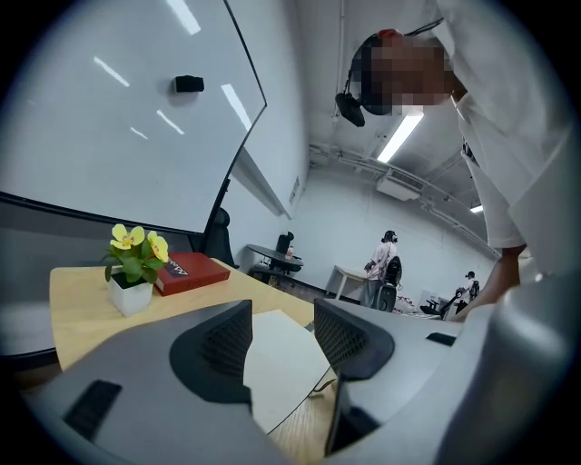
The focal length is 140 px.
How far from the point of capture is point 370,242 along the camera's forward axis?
3.111 meters

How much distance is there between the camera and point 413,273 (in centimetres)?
278.5

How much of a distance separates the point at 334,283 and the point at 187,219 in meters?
3.340

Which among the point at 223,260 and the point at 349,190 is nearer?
the point at 223,260

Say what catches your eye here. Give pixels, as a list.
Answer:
- notebook (283,364)

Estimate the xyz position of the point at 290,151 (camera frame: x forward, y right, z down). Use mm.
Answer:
(1831, 39, -1168)

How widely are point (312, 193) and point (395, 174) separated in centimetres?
200.8

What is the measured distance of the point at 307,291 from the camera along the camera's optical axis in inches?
114.76

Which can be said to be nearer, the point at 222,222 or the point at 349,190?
the point at 222,222

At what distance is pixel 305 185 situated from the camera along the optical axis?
11.580ft

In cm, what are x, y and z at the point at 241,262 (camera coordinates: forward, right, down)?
(178.9, -64.2, 41.8)

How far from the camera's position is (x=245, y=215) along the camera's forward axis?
155.8 cm

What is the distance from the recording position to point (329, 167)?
347.8 cm

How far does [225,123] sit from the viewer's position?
0.503 meters

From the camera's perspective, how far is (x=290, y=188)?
2455mm

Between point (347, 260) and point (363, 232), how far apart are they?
2.674ft

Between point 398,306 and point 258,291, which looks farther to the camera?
point 398,306

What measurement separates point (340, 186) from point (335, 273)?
2233mm
